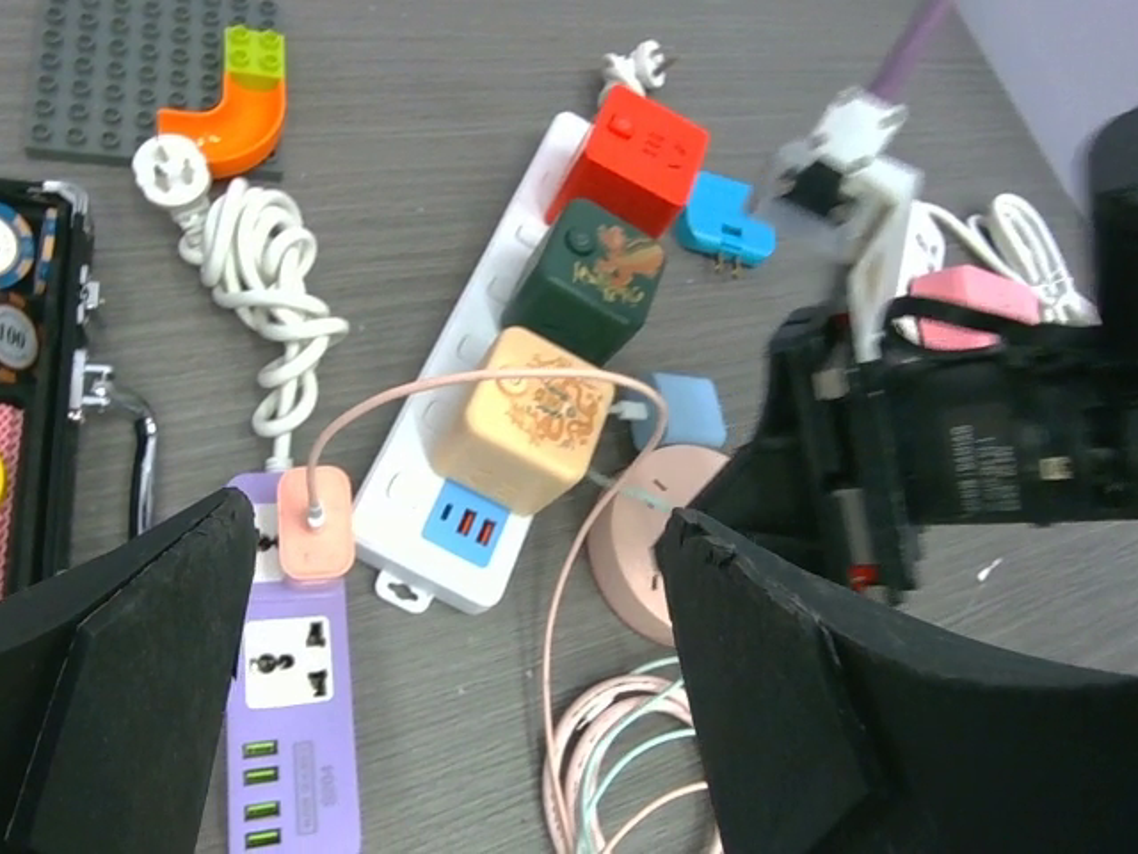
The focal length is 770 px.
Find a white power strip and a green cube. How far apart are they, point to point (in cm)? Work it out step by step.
White power strip: pixel (441, 555), depth ~ 34.4 cm
Green cube: pixel (589, 283), depth ~ 35.0 cm
Offset across the image ~ 14.0 cm
Depth offset = 35.0 - 34.4 = 0.6 cm
Distance = sqrt(offset across the image**2 + depth offset**2) = sqrt(14.0**2 + 0.6**2) = 14.0 cm
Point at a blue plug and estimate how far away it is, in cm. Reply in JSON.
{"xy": [719, 232], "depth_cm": 49.0}
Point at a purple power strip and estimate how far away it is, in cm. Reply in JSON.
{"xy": [290, 721], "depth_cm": 30.0}
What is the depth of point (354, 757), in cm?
33.0
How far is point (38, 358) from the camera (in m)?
0.334
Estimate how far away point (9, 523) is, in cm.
30.2
